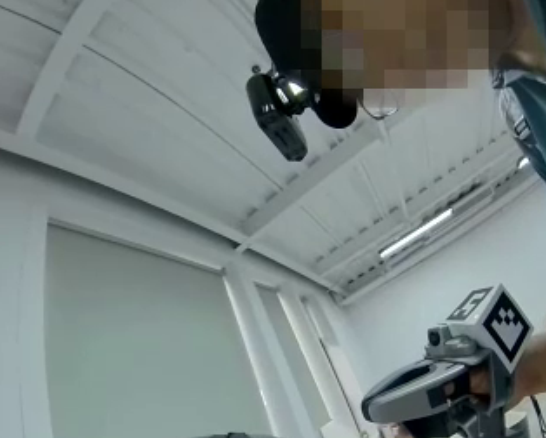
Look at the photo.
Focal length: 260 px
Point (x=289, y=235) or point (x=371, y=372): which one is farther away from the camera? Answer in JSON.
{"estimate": "point (x=371, y=372)"}
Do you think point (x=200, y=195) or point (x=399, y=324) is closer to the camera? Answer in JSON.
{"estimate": "point (x=200, y=195)"}
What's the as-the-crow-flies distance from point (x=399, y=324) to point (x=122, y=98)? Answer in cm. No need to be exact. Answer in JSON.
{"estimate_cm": 478}
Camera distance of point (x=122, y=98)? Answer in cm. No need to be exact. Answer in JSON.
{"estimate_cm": 127}
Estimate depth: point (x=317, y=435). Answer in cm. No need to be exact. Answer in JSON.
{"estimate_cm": 183}
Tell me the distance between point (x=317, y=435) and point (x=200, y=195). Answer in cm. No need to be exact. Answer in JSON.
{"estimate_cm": 232}
